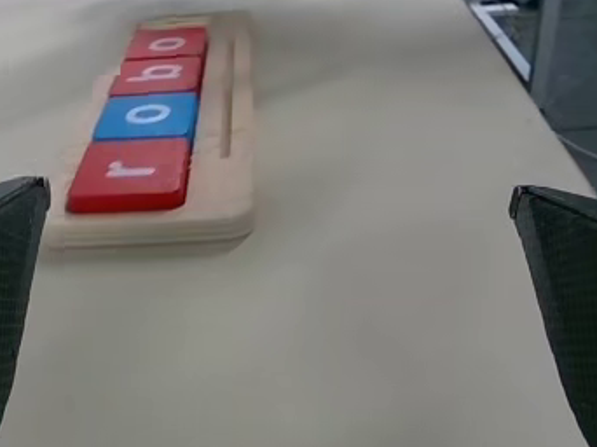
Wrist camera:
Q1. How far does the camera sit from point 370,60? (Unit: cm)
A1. 26.8 cm.

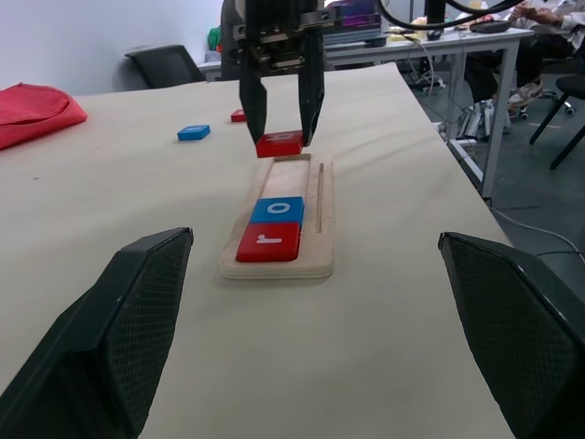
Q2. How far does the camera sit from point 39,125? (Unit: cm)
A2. 50.4 cm.

